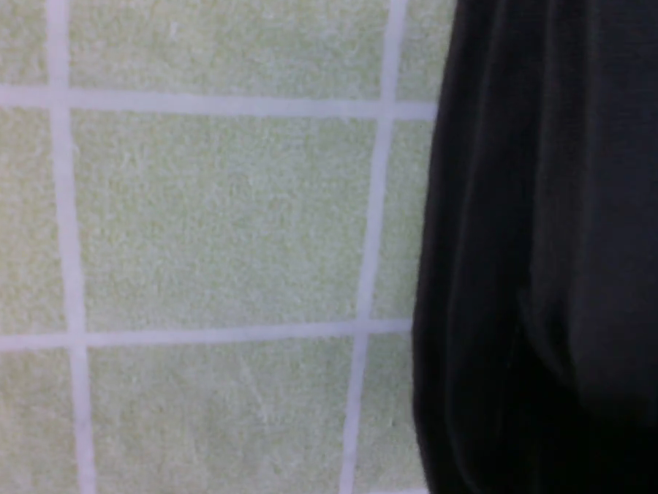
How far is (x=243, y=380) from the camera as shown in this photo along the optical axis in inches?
4.43

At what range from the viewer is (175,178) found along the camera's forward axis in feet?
0.318

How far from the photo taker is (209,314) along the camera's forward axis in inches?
4.18

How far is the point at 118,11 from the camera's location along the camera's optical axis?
87 mm

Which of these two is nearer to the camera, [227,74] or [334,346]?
[227,74]

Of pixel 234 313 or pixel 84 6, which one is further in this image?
pixel 234 313

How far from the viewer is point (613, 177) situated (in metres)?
0.092

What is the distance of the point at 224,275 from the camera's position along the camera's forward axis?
0.104 meters

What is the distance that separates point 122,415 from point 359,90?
0.065 m

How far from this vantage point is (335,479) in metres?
0.125

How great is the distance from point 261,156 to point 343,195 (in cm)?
1.4

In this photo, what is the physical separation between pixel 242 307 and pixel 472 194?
41mm

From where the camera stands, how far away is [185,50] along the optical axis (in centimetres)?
9.1

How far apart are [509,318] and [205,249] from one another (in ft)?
0.169

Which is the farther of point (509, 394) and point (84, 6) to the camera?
point (509, 394)

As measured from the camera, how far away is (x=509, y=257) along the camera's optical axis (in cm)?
10.6

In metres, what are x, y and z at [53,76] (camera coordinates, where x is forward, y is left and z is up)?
(0.088, 0.037, 0.023)

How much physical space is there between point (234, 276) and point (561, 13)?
0.202 feet

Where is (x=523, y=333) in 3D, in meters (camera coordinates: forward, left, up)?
(0.111, -0.033, -0.015)

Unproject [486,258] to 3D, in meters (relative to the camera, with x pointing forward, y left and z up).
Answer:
(0.107, -0.025, -0.002)
